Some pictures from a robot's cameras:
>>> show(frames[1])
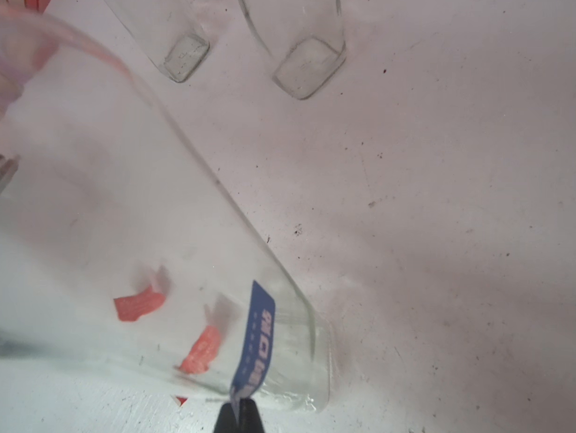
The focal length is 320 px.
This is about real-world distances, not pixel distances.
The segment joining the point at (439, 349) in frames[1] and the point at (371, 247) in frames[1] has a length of 6.7 cm.
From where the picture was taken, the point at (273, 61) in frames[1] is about 30.3 cm away.
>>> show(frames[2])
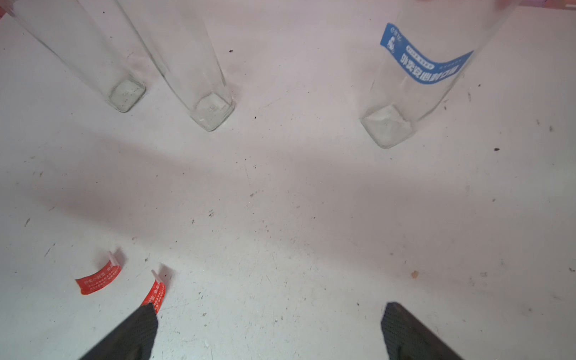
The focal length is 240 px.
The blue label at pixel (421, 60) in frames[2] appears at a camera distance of 19.0 cm.
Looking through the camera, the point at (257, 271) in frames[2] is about 26.0 cm away.
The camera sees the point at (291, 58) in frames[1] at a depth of 29.6 cm.
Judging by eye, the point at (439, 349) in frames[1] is 19.1 cm from the camera.
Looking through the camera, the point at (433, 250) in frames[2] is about 26.1 cm away.
